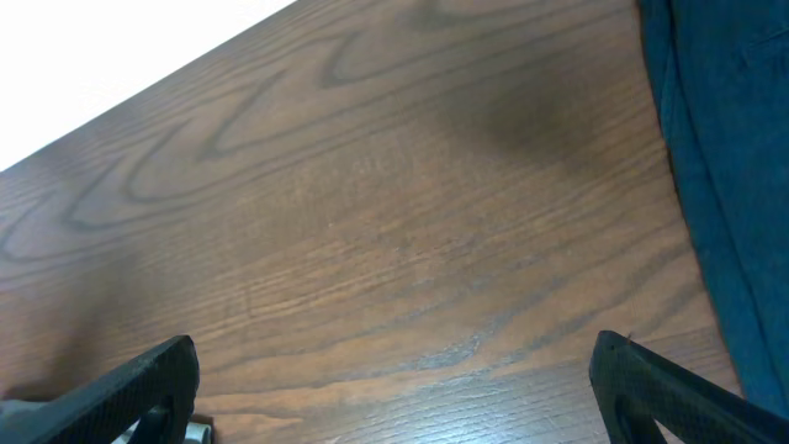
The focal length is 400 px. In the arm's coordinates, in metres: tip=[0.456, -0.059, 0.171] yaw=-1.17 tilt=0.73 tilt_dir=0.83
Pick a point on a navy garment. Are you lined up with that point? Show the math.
Navy garment: pixel (716, 41)
Where the gripper would land if it went straight down: (488, 331)
Offset right in the picture ≈ 0.142 m
Offset up in the picture ≈ 0.168 m
Picture right, in the arm's axes = (cos(yaw), sin(yaw)) = (cos(-1.17), sin(-1.17)) = (0.390, -0.921)
Picture up, in the arm's axes = (-sin(yaw), cos(yaw)) = (0.921, 0.390)
Move = offset right × picture right + offset up × picture up = 0.142 × (0.390, -0.921) + 0.168 × (0.921, 0.390) = (0.210, -0.065) m
Goal = tip + move = (0.456, -0.059) + (0.210, -0.065) = (0.666, -0.124) m
Length of the move = √(0.210² + (-0.065)²) = 0.220 m
Lined up (within 0.02 m)? 0.220 ≥ 0.02, so no
